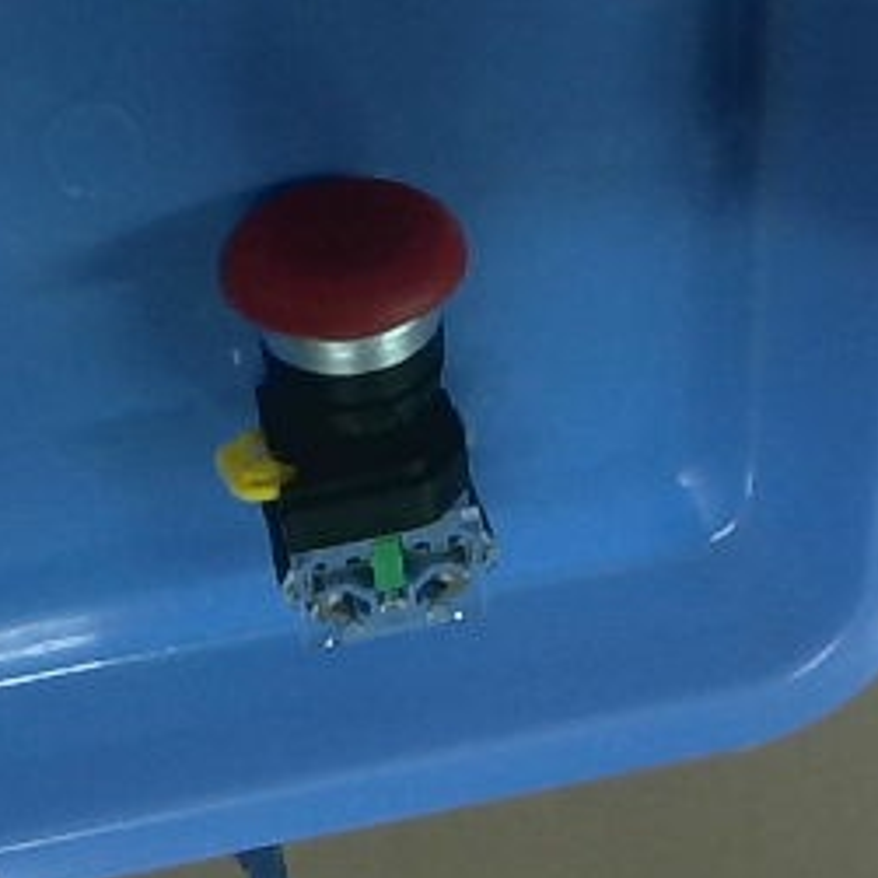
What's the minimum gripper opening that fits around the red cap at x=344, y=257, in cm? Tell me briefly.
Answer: The real-world width of the red cap at x=344, y=257 is close to 3.7 centimetres.
